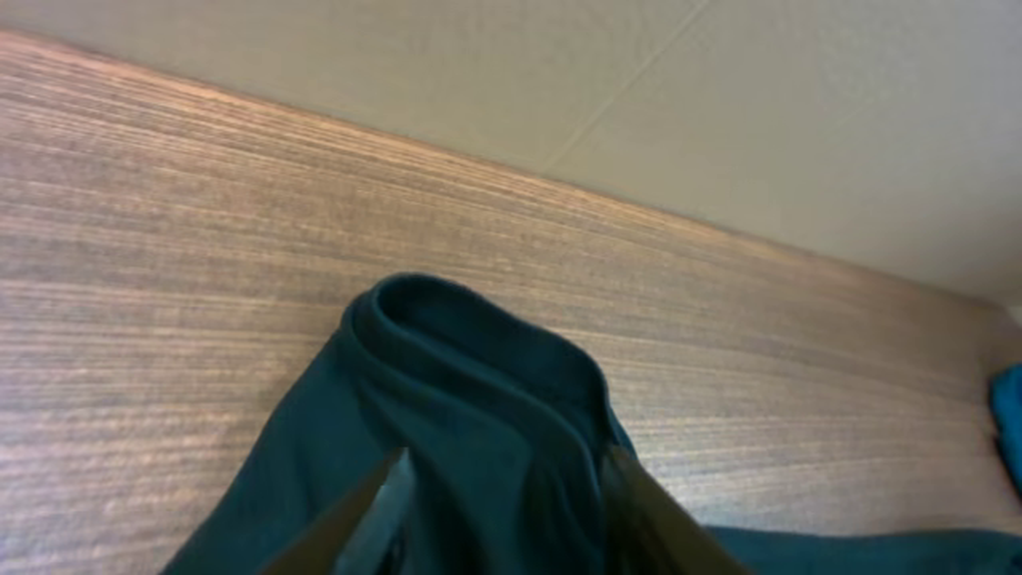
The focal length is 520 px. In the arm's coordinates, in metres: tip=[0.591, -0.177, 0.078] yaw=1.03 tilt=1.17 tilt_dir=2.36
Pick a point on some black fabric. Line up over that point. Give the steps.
Black fabric: at (438, 377)
Spot straight below the gripper: (368, 549)
Error right in the image ≈ 0.015 m
Error up in the image ≈ 0.059 m
Image right, in the arm's axes = (cos(yaw), sin(yaw)) = (cos(1.03), sin(1.03)) = (0.515, 0.857)
Image up, in the arm's axes = (-sin(yaw), cos(yaw)) = (-0.857, 0.515)
Move = error right × image right + error up × image up = 0.015 × (0.515, 0.857) + 0.059 × (-0.857, 0.515) = (-0.043, 0.043) m
Goal = tip + move = (0.591, -0.177) + (-0.043, 0.043) = (0.548, -0.134) m
Length of the move = √((-0.043)² + 0.043²) = 0.061 m
Lined up before the move (within 0.02 m)? 0.061 ≥ 0.02, so no
